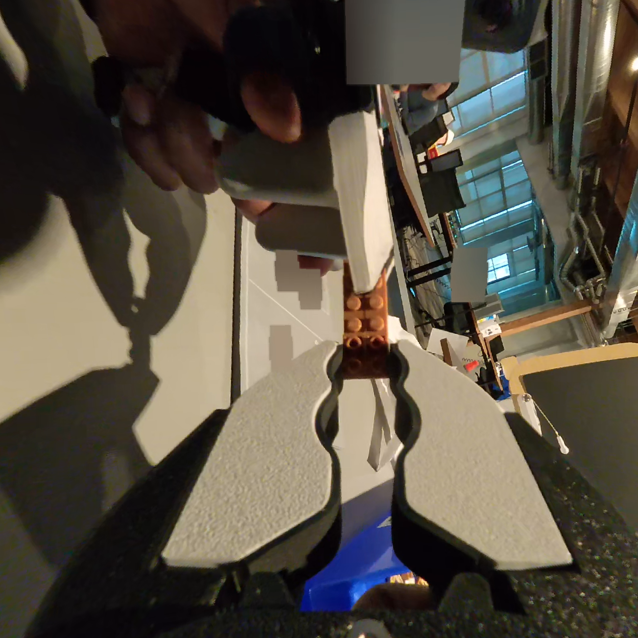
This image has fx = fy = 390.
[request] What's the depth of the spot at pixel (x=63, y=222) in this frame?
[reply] Approx. 17.9 cm
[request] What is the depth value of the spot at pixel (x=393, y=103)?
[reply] Approx. 294.1 cm
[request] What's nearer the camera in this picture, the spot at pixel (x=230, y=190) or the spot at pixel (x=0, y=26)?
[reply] The spot at pixel (x=230, y=190)
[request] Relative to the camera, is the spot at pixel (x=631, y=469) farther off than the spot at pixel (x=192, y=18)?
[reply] Yes
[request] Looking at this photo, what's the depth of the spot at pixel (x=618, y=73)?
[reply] Approx. 478.4 cm
